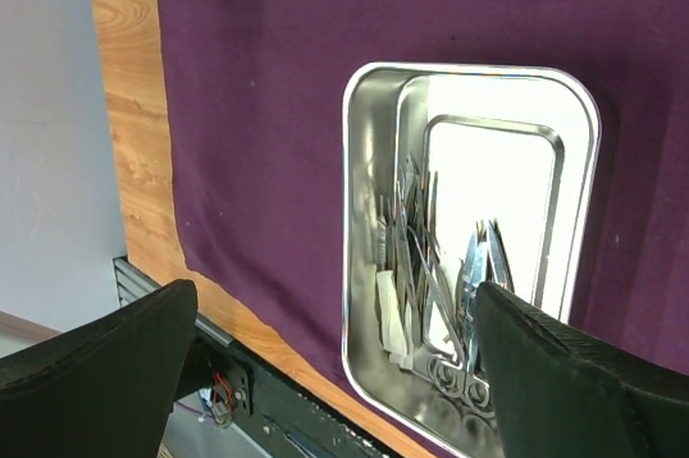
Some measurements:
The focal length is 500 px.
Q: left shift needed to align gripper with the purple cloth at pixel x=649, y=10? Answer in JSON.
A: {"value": false}
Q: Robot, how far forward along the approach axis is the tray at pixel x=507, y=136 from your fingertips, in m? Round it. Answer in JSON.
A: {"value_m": 0.15}
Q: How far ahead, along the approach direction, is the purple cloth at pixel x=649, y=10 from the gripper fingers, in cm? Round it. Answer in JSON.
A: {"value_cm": 14}
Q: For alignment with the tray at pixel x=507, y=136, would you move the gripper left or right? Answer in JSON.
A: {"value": "right"}
